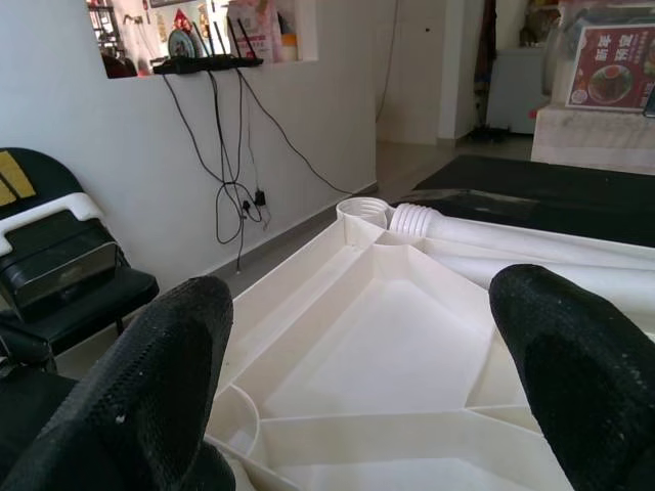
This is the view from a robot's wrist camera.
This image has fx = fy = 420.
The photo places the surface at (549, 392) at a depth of 3.0 in.
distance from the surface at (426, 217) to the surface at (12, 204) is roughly 42.6 in
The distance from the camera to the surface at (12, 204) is 39.7 in.
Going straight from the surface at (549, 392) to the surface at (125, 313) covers 41.5 in.
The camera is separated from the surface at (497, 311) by 3.8 in.
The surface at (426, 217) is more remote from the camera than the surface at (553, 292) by 10.5 in.
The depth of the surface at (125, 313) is 38.6 in.
